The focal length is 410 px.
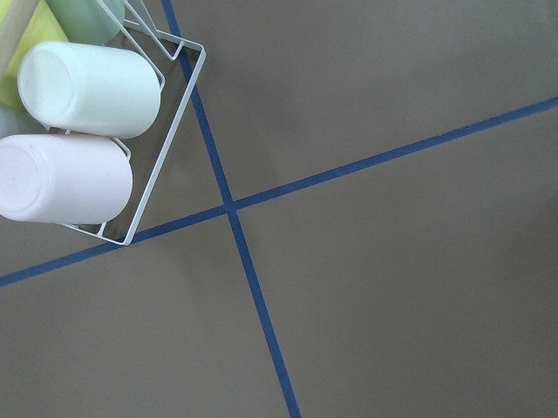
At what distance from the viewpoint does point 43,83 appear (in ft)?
0.933

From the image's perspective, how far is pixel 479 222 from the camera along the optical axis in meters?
0.417

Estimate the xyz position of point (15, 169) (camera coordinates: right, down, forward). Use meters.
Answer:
(-0.172, -0.027, 0.264)

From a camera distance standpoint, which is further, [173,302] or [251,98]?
[251,98]

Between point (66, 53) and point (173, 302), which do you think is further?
point (173, 302)

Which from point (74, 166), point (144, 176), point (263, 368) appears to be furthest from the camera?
point (144, 176)

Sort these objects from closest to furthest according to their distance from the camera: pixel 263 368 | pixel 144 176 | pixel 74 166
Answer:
pixel 74 166, pixel 263 368, pixel 144 176

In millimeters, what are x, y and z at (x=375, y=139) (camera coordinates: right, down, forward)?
(102, -76, 431)

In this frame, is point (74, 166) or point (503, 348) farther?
point (503, 348)

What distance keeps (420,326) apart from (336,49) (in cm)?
30.6

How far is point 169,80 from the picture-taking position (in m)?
0.440

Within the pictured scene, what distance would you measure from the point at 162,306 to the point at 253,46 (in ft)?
0.963

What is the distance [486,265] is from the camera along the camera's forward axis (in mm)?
411

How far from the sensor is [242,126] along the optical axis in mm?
434

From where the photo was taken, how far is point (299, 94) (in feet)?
1.438

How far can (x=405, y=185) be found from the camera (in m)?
0.424

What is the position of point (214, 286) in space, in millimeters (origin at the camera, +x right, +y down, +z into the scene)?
(-66, 76, 412)

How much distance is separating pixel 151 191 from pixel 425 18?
1.158 ft

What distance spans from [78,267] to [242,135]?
0.714ft

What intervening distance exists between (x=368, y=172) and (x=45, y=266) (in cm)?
34.8

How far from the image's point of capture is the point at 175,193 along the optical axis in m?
0.425

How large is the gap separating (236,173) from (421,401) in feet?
0.958

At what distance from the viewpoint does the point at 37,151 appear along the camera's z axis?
262 millimetres
